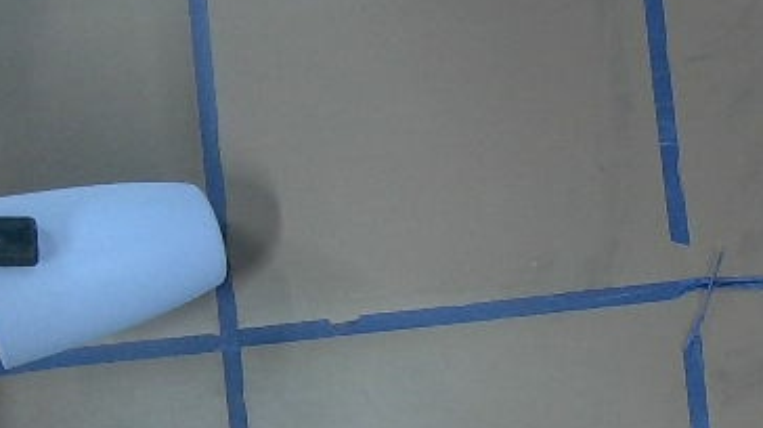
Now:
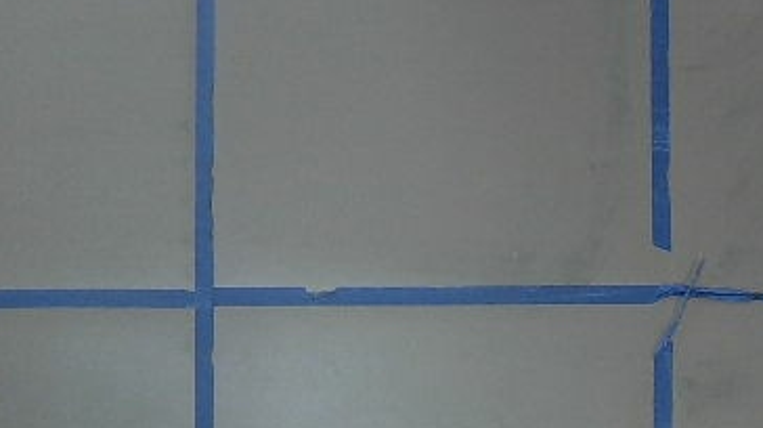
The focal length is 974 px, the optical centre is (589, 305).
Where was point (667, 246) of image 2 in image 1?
[685, 240]
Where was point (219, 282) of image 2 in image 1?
[243, 323]
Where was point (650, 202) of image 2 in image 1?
[664, 198]
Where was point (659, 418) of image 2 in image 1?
[695, 413]
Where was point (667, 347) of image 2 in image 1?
[695, 341]
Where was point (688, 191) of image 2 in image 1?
[700, 183]
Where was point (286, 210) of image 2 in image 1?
[302, 245]
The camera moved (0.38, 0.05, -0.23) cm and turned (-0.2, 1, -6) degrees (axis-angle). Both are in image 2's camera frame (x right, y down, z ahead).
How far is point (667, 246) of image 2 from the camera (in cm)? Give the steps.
Match in image 1: (685, 240)
Lens distortion: small
Without the rotation = (685, 240) rotated by (0.2, -1, 6) degrees = (674, 246)
Disparity in x = 674 − 667 = 7 px, too small to triangulate
Depth by eye ≈ 51.6 cm
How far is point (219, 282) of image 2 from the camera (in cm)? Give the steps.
Match in image 1: (243, 323)
Lens distortion: small
Without the rotation = (243, 323) rotated by (0.2, -1, 6) degrees = (224, 282)
Disparity in x = 224 − 219 = 5 px, too small to triangulate
Depth by eye ≈ 52.1 cm
